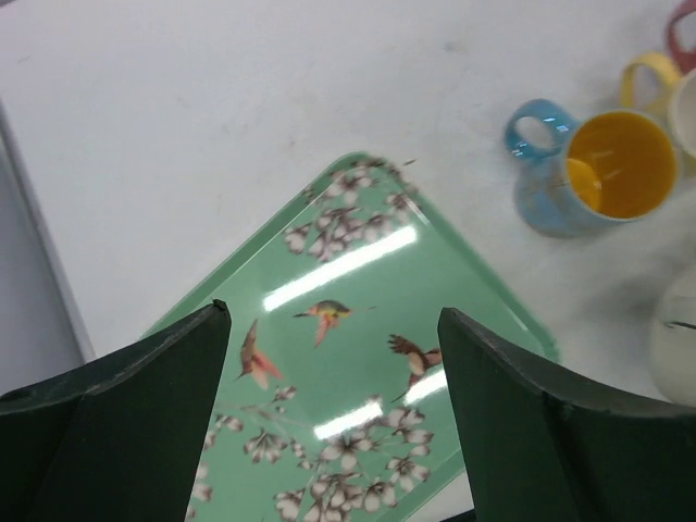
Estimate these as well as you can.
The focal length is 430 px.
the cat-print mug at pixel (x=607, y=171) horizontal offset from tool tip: 9.3 in right
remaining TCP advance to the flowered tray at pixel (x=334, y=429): 2.5 in
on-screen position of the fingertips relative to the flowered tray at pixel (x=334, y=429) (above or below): above
